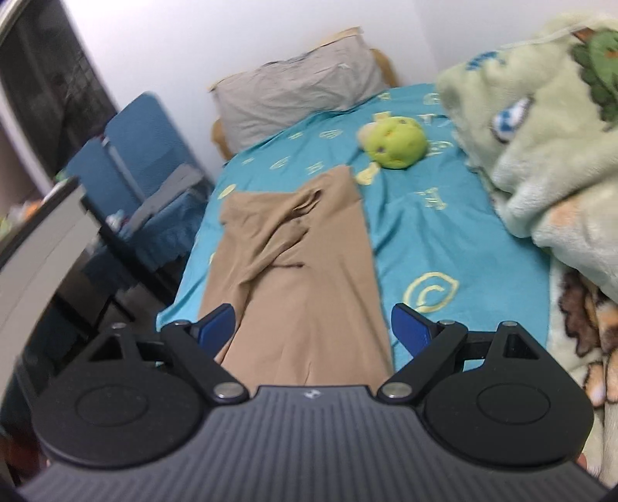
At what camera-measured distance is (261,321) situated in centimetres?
37.3

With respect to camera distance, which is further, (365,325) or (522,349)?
(365,325)

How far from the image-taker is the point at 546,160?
193mm

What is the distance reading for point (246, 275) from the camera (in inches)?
17.05

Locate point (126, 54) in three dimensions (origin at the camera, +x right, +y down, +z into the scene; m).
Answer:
(-0.935, -0.916, 0.974)

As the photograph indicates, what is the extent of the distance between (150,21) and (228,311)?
59.64 inches

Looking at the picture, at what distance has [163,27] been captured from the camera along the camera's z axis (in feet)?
3.051

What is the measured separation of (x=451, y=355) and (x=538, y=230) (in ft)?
0.830

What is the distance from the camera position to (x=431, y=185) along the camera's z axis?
482 millimetres

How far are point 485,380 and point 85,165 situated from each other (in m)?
1.810

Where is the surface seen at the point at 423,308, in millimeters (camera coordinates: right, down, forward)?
(121, 78, 295)

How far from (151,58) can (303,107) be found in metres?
0.834

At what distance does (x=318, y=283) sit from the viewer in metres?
0.363

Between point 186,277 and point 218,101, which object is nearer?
point 186,277

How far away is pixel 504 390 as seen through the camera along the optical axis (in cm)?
4.9

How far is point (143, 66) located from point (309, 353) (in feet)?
4.825

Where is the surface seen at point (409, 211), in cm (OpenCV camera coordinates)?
(15.1, -4.3, 43.7)

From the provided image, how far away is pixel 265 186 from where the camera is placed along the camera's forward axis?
75.3 cm

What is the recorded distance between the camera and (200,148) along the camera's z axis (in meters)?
1.310

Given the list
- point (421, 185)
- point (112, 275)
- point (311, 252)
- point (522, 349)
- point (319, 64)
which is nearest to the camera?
point (522, 349)

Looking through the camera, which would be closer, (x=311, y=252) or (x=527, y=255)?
(x=527, y=255)

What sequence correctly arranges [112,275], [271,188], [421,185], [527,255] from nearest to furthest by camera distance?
[527,255] → [421,185] → [271,188] → [112,275]

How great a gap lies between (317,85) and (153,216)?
0.830 m
